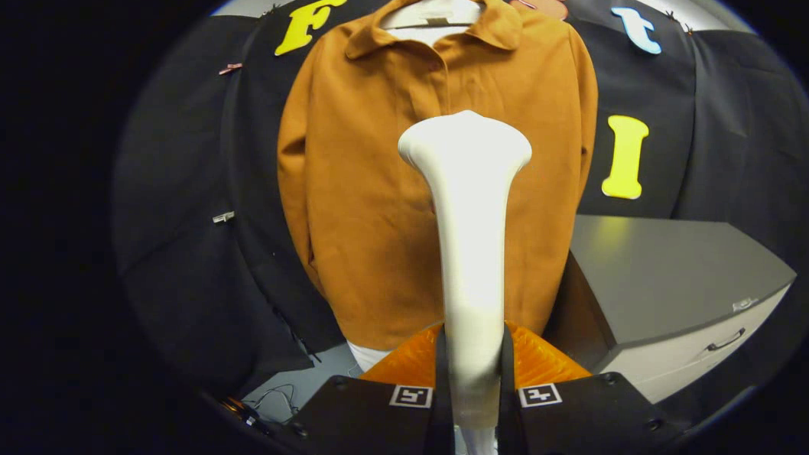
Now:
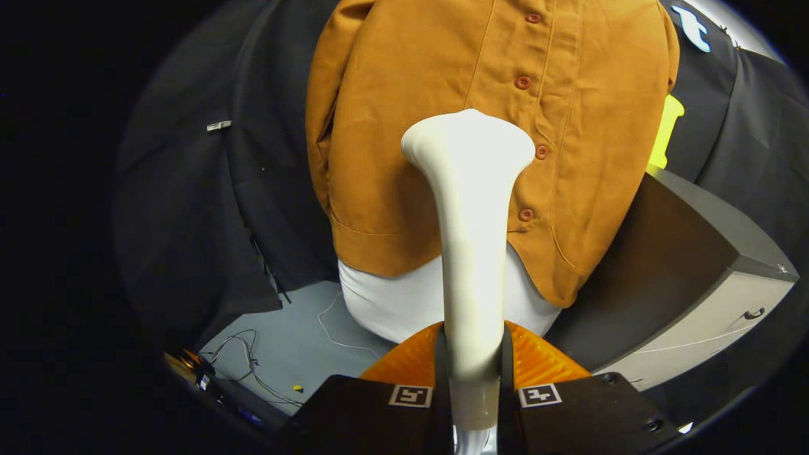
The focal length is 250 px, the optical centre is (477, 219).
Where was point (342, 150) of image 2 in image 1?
[326, 272]
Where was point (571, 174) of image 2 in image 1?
hidden
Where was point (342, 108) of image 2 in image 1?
[316, 243]
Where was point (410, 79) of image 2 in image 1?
[355, 217]
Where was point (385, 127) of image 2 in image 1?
[350, 255]
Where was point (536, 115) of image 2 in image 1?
hidden
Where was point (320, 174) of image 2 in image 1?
[318, 282]
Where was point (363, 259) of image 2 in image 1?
[364, 340]
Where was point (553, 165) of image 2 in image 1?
hidden
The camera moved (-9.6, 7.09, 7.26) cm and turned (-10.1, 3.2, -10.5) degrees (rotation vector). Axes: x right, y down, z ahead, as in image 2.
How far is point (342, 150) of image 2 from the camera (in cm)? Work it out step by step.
In image 1: (326, 272)
Lens distortion: too large to triangulate
Estimated depth ≈ 21.4 cm
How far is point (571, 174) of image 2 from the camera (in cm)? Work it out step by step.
In image 1: hidden, so can't triangulate
Estimated depth ≈ 24.2 cm
